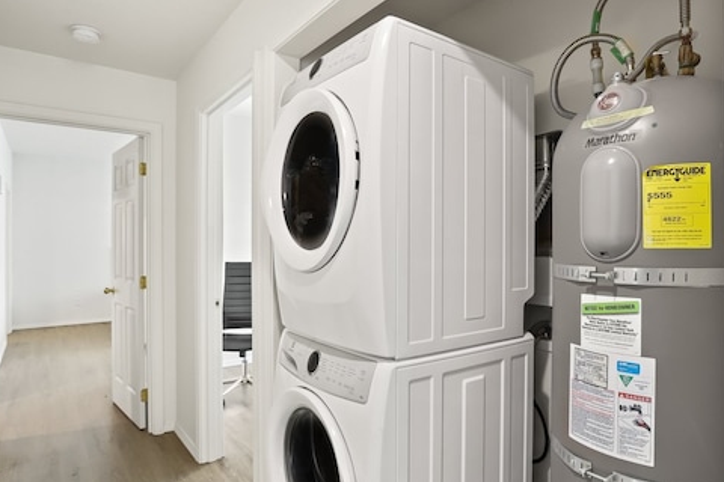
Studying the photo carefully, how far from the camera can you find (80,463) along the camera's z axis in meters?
2.86

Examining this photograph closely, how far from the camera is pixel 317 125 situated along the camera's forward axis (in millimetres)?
1413

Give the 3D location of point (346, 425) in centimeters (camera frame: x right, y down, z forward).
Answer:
(-4, 49, 126)

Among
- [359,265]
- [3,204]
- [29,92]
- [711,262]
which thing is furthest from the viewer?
[3,204]

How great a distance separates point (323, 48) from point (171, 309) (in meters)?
2.05

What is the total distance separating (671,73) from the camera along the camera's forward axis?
136 centimetres

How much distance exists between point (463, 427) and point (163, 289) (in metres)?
2.54

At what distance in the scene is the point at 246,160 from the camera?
4.63m

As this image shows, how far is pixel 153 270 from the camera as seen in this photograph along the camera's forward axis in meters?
3.25

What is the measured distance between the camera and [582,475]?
1.10 meters

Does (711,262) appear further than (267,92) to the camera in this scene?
No

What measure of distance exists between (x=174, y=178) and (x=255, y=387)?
1820mm

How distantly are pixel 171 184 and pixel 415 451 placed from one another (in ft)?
8.79

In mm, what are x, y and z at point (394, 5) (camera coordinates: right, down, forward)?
(145, -1031, 2036)

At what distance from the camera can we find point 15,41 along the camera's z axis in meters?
2.74

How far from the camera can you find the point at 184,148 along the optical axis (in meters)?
3.12

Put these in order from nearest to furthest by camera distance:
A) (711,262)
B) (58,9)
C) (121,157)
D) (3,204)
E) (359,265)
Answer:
(711,262) → (359,265) → (58,9) → (121,157) → (3,204)

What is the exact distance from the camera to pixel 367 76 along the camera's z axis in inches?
47.2

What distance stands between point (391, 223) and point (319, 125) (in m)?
0.43

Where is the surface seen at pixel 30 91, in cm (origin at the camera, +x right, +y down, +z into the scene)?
(-193, -88, 289)

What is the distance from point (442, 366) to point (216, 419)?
2.06m

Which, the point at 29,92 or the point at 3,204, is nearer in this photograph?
the point at 29,92

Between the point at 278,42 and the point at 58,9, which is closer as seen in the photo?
the point at 278,42
